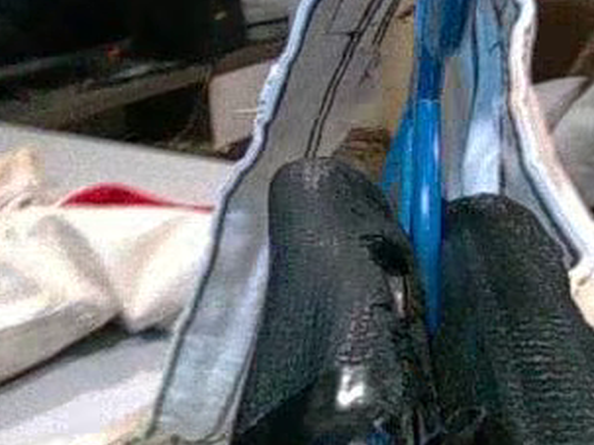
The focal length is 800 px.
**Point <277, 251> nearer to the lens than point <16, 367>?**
Yes.

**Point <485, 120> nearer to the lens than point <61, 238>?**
Yes.

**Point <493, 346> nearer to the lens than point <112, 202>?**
Yes.

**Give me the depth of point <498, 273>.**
7.7 centimetres.

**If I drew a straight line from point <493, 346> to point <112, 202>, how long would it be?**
68.1 centimetres.

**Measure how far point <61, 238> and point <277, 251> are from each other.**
50.9 centimetres.

